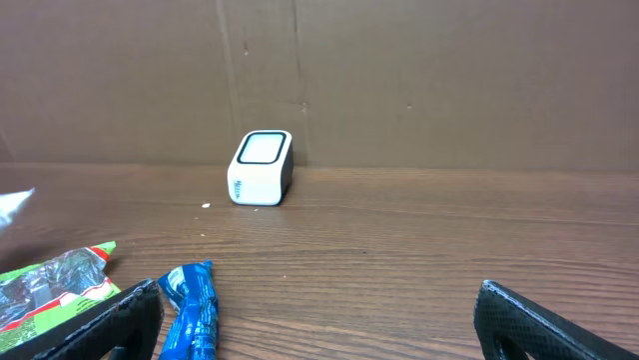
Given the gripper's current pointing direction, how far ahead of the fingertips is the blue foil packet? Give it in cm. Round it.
about 17 cm
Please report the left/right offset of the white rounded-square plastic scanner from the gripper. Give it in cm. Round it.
9 cm left
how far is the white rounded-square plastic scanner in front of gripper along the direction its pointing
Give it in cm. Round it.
about 40 cm
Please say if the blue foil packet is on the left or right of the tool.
left
